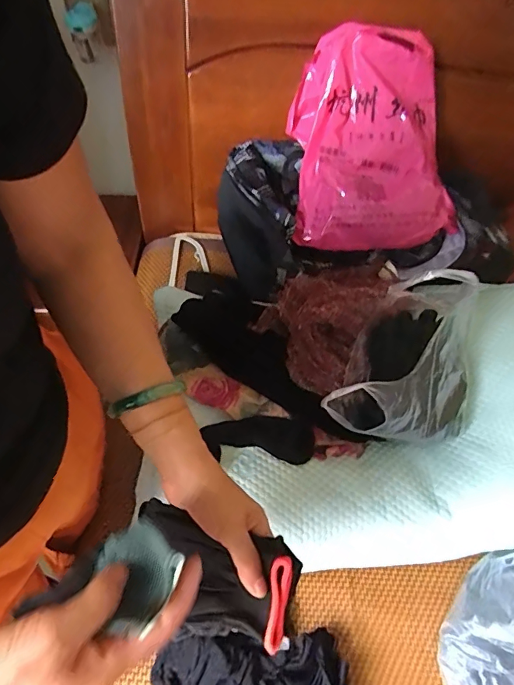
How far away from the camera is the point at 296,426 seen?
665 mm

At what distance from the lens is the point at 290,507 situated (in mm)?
597

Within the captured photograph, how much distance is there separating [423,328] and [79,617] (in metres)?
0.536

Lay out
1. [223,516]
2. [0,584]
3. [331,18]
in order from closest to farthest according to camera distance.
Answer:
[223,516], [0,584], [331,18]

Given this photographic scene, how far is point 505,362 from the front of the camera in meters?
0.717

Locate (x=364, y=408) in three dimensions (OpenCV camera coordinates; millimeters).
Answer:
(151, 92, 644)

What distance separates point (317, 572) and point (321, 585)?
0.060 feet

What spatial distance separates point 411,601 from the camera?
0.676 metres

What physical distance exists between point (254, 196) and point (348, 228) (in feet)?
0.599

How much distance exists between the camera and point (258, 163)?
2.980 feet

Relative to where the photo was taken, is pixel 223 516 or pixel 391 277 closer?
pixel 223 516

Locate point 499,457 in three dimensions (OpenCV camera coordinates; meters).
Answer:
(0.335, 0.158, 0.643)

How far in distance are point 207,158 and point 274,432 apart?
63.7 cm

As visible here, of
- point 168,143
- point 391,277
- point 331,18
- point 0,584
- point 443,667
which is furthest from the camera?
point 168,143

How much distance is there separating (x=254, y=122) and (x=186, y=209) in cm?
25.8

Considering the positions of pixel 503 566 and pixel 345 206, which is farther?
pixel 345 206

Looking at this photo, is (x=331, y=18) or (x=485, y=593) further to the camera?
(x=331, y=18)

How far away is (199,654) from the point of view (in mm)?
569

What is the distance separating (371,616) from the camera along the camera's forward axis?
660 mm

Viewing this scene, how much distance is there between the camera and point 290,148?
0.917 meters

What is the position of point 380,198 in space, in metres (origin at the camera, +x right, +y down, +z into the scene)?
(0.216, -0.253, 0.803)

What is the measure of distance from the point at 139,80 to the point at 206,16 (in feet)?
0.575

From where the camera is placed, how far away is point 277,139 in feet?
3.023
